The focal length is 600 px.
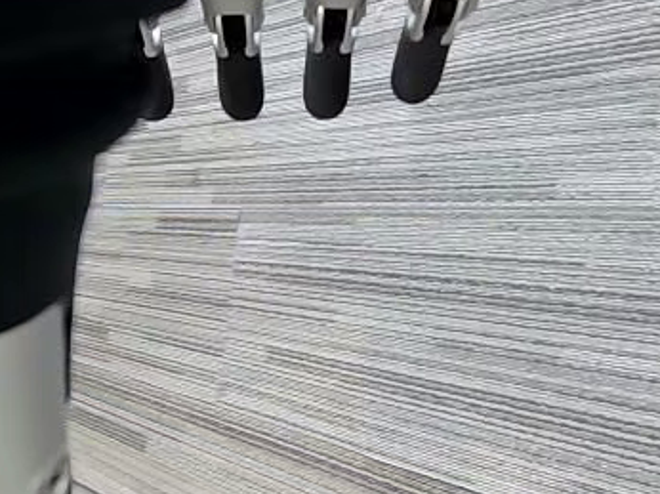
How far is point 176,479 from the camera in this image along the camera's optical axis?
0.88 meters

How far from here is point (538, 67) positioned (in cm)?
68.6

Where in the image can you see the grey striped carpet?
(433, 372)

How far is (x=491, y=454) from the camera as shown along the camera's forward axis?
2.173 ft

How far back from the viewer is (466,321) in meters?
0.69

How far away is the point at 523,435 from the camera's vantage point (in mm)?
650

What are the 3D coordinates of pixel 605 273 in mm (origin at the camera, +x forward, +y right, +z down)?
(631, 255, 24)

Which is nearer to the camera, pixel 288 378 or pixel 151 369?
pixel 288 378

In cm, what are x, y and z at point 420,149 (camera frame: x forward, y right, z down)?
(74.4, 10.4, -11.7)

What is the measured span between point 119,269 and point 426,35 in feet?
3.07

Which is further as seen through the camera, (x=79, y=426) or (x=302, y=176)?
(x=79, y=426)

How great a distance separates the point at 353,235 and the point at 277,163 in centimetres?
16.4

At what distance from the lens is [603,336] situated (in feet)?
2.05

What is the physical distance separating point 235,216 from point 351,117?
0.22 meters

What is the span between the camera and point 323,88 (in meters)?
0.18

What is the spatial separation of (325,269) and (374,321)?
0.312 ft

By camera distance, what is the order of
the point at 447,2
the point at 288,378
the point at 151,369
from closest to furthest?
the point at 447,2
the point at 288,378
the point at 151,369

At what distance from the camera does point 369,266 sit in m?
0.76
